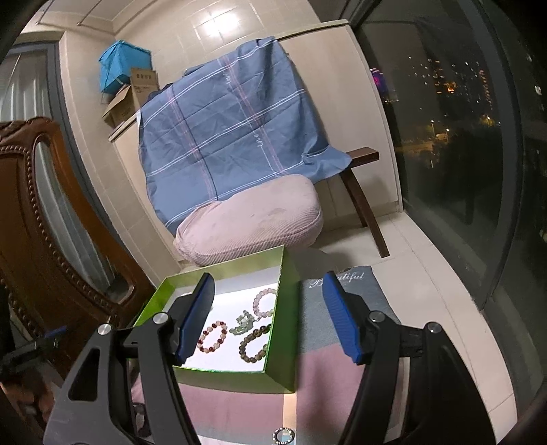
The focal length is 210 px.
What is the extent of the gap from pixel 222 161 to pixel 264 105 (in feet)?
1.10

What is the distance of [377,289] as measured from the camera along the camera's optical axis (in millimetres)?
276

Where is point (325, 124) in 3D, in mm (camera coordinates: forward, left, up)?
(902, -261, 467)

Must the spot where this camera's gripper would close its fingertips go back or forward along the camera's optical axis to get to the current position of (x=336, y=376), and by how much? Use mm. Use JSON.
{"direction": "forward", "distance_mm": 44}

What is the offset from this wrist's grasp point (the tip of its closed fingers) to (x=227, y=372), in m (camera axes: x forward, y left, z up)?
(0.028, 0.041, -0.103)

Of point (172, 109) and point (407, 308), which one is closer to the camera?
point (407, 308)

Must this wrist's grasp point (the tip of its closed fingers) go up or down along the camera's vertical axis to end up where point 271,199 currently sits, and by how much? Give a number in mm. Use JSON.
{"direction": "up", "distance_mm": 96}

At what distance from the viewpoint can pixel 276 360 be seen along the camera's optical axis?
0.17m

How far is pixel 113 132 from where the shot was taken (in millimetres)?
1014

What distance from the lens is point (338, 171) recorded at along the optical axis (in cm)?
76.1

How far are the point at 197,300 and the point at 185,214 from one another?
934 millimetres

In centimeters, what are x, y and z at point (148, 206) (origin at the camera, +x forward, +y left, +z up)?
(125.3, 82.2, 10.9)

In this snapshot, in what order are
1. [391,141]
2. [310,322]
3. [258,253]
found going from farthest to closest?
1. [391,141]
2. [258,253]
3. [310,322]

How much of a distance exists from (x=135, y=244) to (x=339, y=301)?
1.37 m

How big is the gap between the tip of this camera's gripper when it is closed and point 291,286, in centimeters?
16.8

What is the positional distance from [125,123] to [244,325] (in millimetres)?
1358

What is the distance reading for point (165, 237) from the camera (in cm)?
135.6

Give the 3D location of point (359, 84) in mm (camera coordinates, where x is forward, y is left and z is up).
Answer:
(783, -428, 663)

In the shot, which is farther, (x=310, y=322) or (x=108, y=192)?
(x=108, y=192)

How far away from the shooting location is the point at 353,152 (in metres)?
0.83

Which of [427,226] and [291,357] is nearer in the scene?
[291,357]

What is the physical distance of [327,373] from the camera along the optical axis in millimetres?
180

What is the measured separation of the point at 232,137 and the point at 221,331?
87.5cm

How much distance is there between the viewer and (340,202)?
1.10 metres

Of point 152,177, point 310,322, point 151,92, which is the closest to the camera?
point 310,322

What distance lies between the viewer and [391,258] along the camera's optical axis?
822 millimetres

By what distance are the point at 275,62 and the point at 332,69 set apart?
273mm
